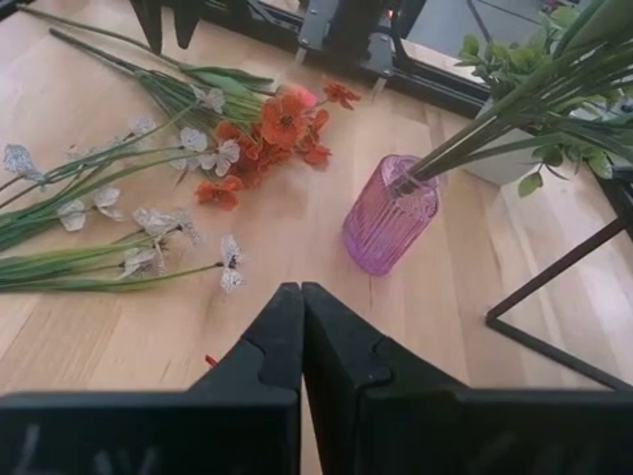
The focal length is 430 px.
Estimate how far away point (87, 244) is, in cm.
27.8
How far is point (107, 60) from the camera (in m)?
0.424
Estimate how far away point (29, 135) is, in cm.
33.0
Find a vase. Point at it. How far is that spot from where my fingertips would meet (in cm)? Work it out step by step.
Where the fingertips would meet: at (303, 308), depth: about 10.9 cm
Vase: at (388, 217), depth: about 28.9 cm
Ahead = object depth - fingertip depth = 28.9 - 10.9 = 18.0 cm
Right of the fingertips: about 7.5 cm
Down from the fingertips: about -3.1 cm
Total distance = sqrt(ahead^2 + right^2 + down^2) = sqrt(18.0^2 + 7.5^2 + (-3.1)^2) = 19.7 cm
